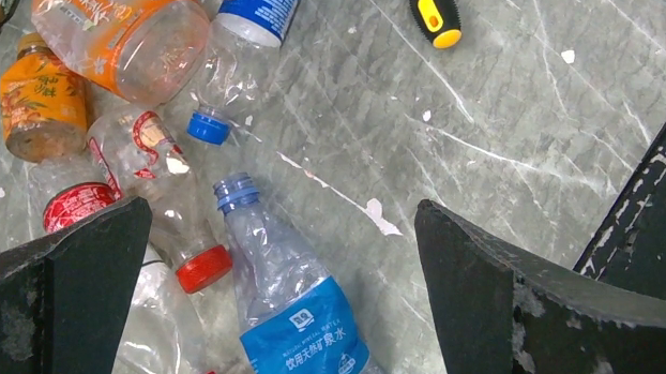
[request] A scanner reads this picture one horizontal line at a time, beginning with the top line. Which of the red cap seen at x=201, y=271 or the bottle seen at x=308, y=355 does it reach first?
[reply] the red cap
[request] Consider two statements: the bottle seen at x=308, y=355 is to the right of the red cap seen at x=201, y=271, and the bottle seen at x=308, y=355 is to the left of the red cap seen at x=201, y=271. Which statement holds, the second claim or the first claim?
[reply] the first claim
[request] Using screen coordinates where y increases downward, is the dy needed to move a cursor from the bottle seen at x=308, y=355 to the red cap seen at x=201, y=271 negative or positive?
[reply] negative
[request] To shift the view from the bottle seen at x=308, y=355 toward the red cap seen at x=201, y=271, should the camera pan left or right?
[reply] left
